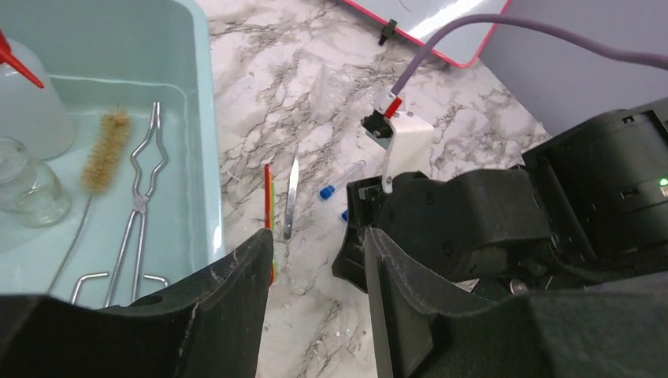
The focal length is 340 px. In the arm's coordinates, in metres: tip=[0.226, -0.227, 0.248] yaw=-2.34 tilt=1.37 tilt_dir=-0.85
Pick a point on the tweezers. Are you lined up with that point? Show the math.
Tweezers: at (142, 198)
Where the gripper would land if lowered straight down: (245, 313)
Offset right in the picture ≈ -0.115 m
Offset up in the picture ≈ 0.104 m
Picture right, in the arm's axes = (cos(yaw), sin(yaw)) = (cos(-2.34), sin(-2.34)) = (-0.696, -0.718)
Picture up, in the arm's axes = (-sin(yaw), cos(yaw)) = (0.718, -0.696)
Move = offset right × picture right + offset up × picture up = -0.115 × (-0.696, -0.718) + 0.104 × (0.718, -0.696) = (0.155, 0.010) m
Target = tip + move = (0.226, -0.227) + (0.155, 0.010) = (0.381, -0.217) m
Length of the move = √(0.155² + 0.010²) = 0.155 m
Lined up (within 0.02 m)? 0.155 ≥ 0.02, so no
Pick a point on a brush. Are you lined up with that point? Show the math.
Brush: at (103, 161)
Where the gripper would land if lowered straight down: (245, 313)
Offset right in the picture ≈ -0.156 m
Offset up in the picture ≈ 0.132 m
Picture right, in the arm's axes = (cos(yaw), sin(yaw)) = (cos(-2.34), sin(-2.34)) = (-0.696, -0.718)
Picture up, in the arm's axes = (-sin(yaw), cos(yaw)) = (0.718, -0.696)
Move = offset right × picture right + offset up × picture up = -0.156 × (-0.696, -0.718) + 0.132 × (0.718, -0.696) = (0.203, 0.020) m
Target = tip + move = (0.226, -0.227) + (0.203, 0.020) = (0.429, -0.207) m
Length of the move = √(0.203² + 0.020²) = 0.204 m
Lined up (within 0.02 m)? 0.204 ≥ 0.02, so no
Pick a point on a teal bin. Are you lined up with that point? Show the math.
Teal bin: at (121, 49)
Where the gripper would land if lowered straight down: (245, 313)
Offset right in the picture ≈ -0.151 m
Offset up in the picture ≈ 0.215 m
Picture right, in the arm's axes = (cos(yaw), sin(yaw)) = (cos(-2.34), sin(-2.34)) = (-0.696, -0.718)
Picture up, in the arm's axes = (-sin(yaw), cos(yaw)) = (0.718, -0.696)
Move = offset right × picture right + offset up × picture up = -0.151 × (-0.696, -0.718) + 0.215 × (0.718, -0.696) = (0.259, -0.041) m
Target = tip + move = (0.226, -0.227) + (0.259, -0.041) = (0.485, -0.268) m
Length of the move = √(0.259² + (-0.041)²) = 0.262 m
Lined up (within 0.02 m)? 0.262 ≥ 0.02, so no
